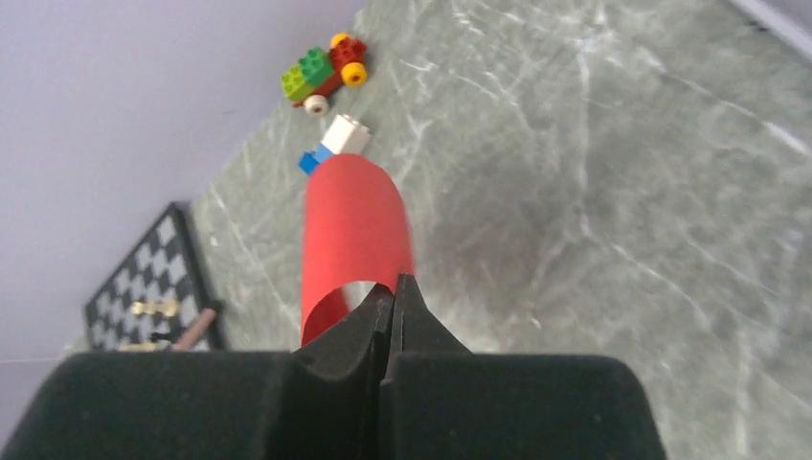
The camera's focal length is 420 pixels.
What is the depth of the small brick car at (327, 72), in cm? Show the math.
Physical size ≈ 11.1 cm
Endpoints: (291, 101), (364, 44)
Size in the image = sqrt((364 - 291)^2 + (101 - 44)^2) = 93 px
Depth = focal length * physical size / size in the image = 420 * 11.1 / 93 = 50.1 cm
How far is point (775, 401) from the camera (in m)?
0.27
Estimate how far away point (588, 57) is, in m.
0.36
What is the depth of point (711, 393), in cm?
28.7
